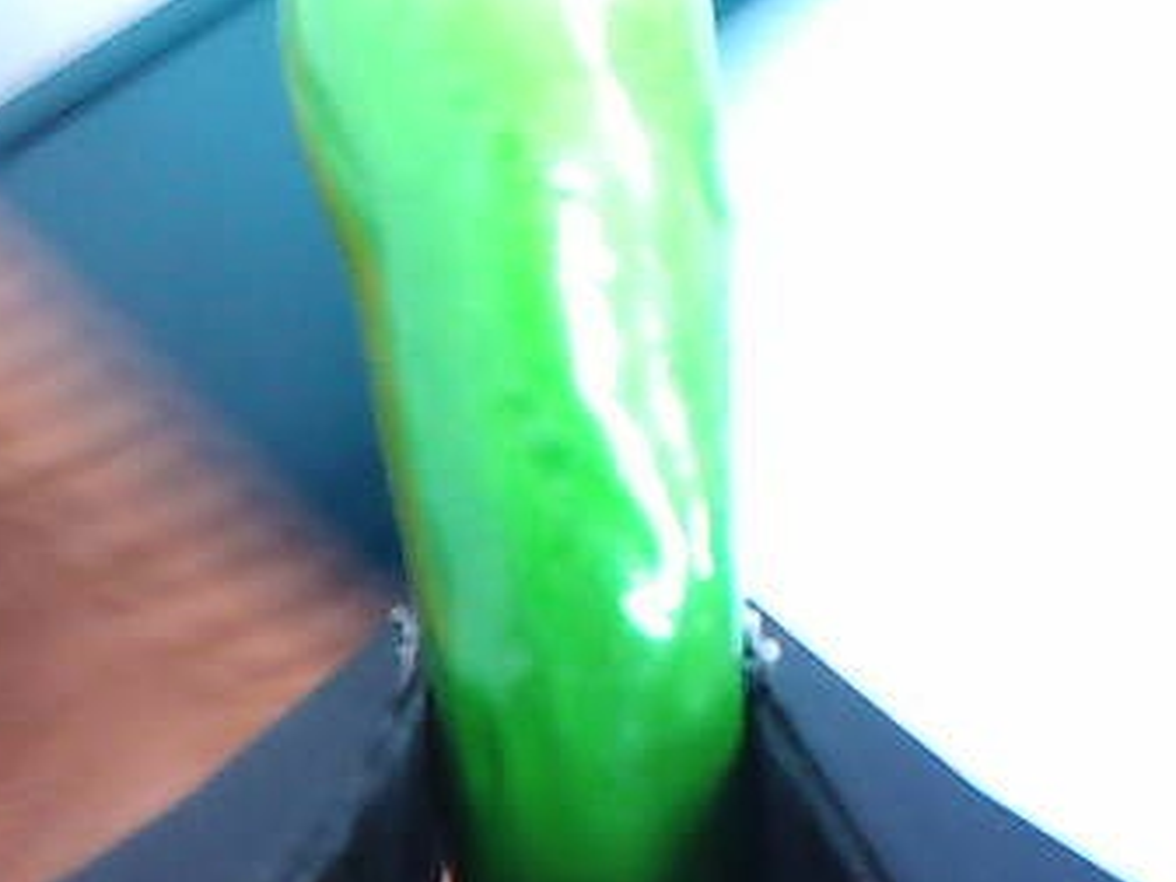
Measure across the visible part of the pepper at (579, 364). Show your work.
Physical span ≈ 2.3 cm
Endpoints: (377, 380), (726, 353)
Apparent span = √((726 - 377)² + (380 - 353)²) = 350 px
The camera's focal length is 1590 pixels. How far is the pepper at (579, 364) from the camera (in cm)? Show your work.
Distance from the camera = focal length · physical span / apparent span = 1590 · 2.3 / 350 = 10.4 cm
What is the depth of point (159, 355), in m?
0.348
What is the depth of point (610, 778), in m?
0.102
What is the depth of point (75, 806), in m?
0.300
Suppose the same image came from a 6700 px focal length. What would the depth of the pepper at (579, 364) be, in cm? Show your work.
Distance from the camera = focal length · physical span / apparent span = 6700 · 2.3 / 350 = 44.0 cm
